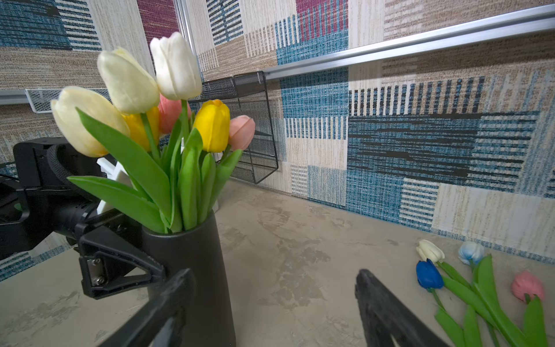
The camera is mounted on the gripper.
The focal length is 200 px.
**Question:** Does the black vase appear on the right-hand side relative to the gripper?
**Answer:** Nope

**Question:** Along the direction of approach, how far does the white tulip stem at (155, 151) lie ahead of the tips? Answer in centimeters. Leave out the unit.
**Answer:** 9

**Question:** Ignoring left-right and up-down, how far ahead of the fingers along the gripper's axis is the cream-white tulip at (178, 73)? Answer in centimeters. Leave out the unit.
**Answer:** 10

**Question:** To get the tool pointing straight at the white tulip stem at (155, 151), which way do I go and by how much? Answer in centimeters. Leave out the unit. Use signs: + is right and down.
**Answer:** [-10, -3]

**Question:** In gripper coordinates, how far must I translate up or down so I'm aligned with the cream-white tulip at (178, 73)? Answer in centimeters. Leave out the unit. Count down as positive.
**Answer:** -8

